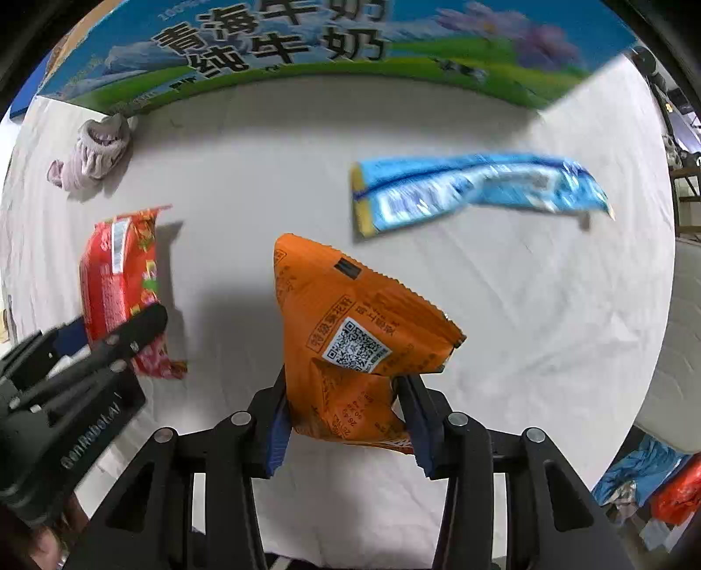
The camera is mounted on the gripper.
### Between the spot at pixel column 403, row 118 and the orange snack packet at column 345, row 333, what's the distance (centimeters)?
12.3 centimeters

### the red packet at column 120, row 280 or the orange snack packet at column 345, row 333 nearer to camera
the orange snack packet

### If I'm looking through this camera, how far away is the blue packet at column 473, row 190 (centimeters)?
12.9 centimeters

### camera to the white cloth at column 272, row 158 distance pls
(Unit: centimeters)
13.3 centimeters

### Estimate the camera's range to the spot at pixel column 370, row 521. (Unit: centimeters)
16.8 centimeters

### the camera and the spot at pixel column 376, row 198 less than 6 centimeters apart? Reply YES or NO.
NO

